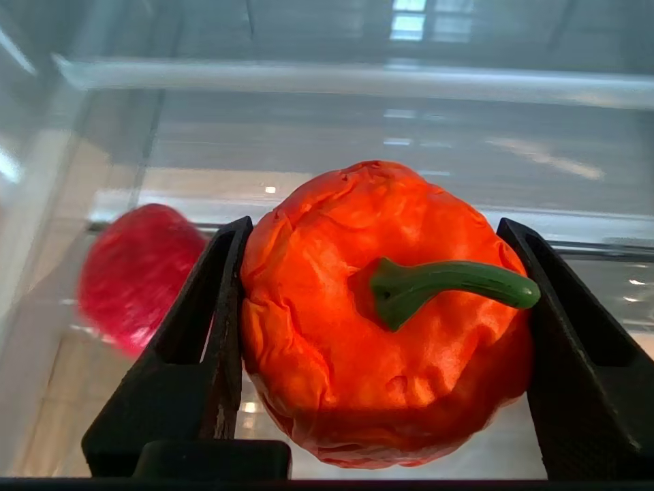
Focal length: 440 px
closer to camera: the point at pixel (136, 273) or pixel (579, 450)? pixel (579, 450)
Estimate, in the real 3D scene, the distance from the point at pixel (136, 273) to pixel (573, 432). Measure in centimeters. 20.1 cm
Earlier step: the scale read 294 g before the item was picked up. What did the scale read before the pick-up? 294 g
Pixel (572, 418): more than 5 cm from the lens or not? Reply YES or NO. YES
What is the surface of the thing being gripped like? It is shiny and wrinkled, with folds and dimples.
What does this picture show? A black gripper holds an orange pepper-like object with a green stem above a clear container, with a reddish-pink round object off to the left.
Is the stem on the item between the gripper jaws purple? No, it's green.
